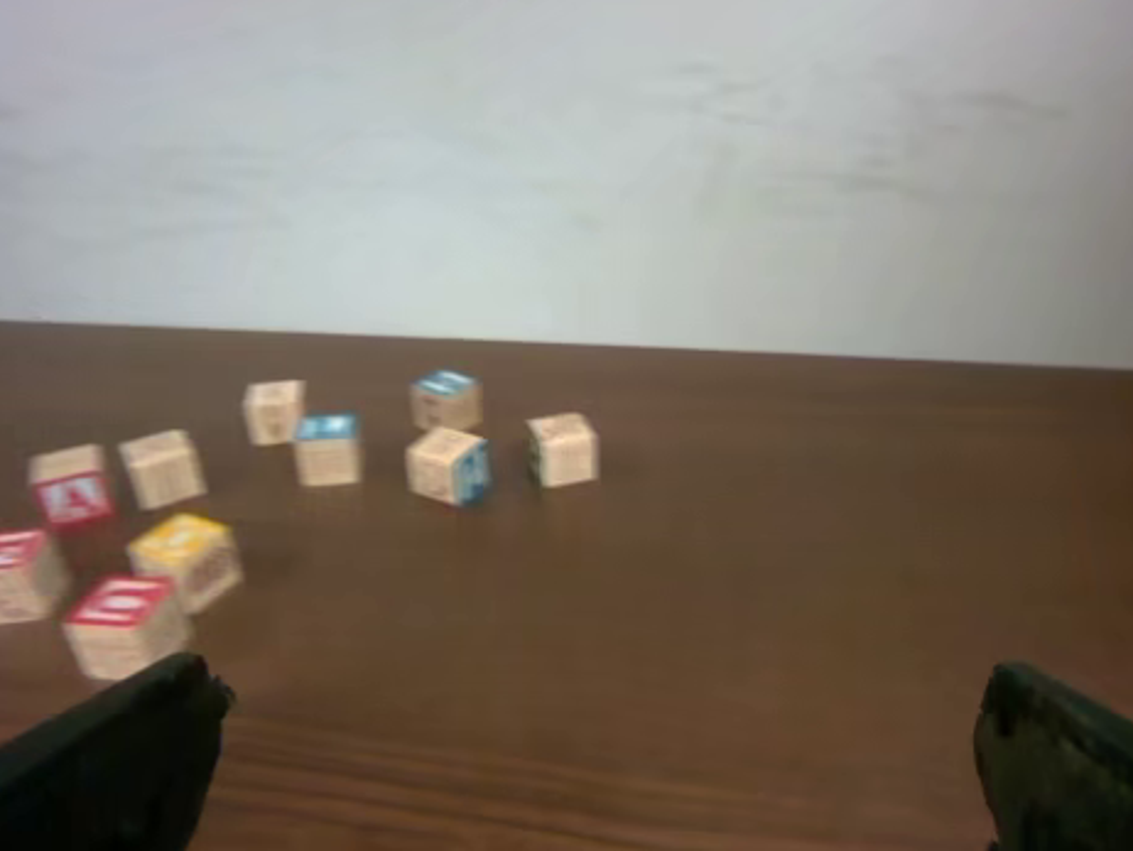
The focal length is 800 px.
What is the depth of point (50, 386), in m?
0.576
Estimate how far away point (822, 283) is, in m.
0.596
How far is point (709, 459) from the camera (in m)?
0.485
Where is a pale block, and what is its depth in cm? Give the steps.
Location: (185, 553)
Endpoints: (162, 523), (217, 599)
Span in the image = √((217 − 162)² + (599 − 523)²) = 94 px
Actual span ≈ 4.4 cm
Depth = focal length × actual span ÷ span in the image = 800 × 4.4 ÷ 94 = 37.4 cm
